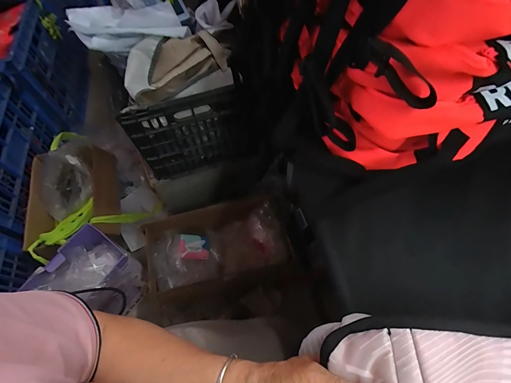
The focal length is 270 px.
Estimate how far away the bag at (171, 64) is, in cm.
63.4
